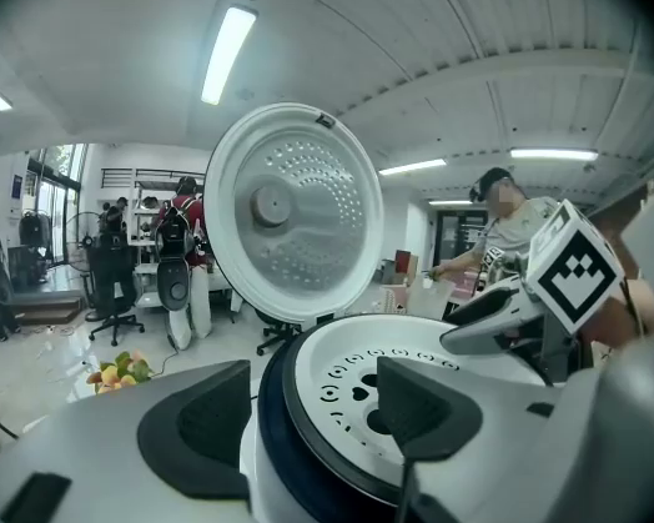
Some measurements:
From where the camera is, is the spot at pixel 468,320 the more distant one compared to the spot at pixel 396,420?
Yep

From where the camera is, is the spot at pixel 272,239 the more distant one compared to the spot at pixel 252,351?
Nope

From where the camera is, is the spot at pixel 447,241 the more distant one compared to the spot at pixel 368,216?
Yep

